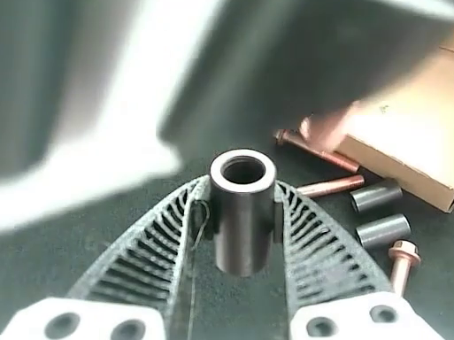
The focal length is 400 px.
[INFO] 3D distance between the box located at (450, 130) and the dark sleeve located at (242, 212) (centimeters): 27.9
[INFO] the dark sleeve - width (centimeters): 2.0
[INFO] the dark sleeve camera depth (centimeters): 11.9
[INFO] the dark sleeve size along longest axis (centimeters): 4.3
